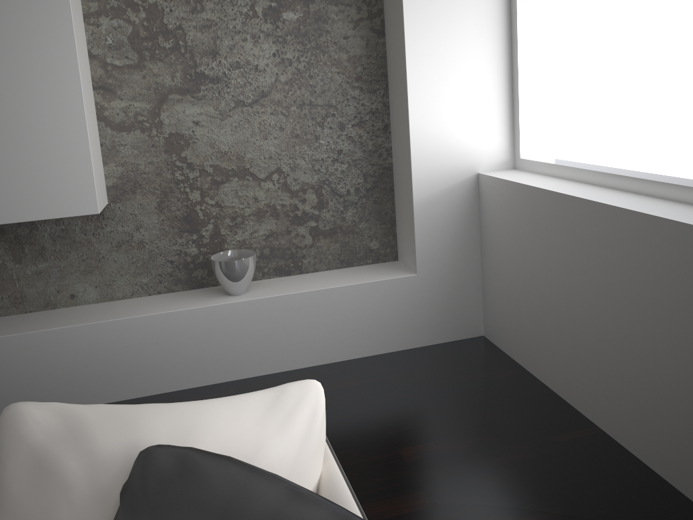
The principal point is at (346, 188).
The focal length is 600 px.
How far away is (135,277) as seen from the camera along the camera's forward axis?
294cm

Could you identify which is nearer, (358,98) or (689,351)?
(689,351)

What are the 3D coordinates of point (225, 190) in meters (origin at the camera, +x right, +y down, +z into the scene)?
(-0.61, 0.01, 2.99)

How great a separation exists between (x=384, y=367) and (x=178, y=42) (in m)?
1.84

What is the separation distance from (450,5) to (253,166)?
125cm

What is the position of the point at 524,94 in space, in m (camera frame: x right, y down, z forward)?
(0.89, -0.47, 2.96)

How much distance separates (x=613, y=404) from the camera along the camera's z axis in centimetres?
216

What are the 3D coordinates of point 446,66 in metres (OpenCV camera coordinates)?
(0.49, -0.59, 2.90)

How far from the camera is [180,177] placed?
115 inches

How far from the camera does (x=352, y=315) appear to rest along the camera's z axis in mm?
2952

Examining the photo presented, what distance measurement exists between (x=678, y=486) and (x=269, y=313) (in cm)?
175

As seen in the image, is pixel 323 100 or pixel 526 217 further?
pixel 323 100

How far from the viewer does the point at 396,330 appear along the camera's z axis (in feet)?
9.91

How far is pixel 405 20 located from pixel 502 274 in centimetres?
130

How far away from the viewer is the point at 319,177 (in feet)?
10.2

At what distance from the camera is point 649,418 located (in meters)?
1.99

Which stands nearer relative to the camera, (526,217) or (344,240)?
(526,217)

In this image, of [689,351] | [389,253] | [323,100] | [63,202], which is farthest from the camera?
[389,253]

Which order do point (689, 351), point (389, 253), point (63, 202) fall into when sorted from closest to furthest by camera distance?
point (689, 351), point (63, 202), point (389, 253)

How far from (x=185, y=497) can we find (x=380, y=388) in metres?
1.94

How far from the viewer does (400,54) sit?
2896mm

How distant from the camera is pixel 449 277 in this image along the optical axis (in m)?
3.06

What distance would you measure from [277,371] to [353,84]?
4.87 feet
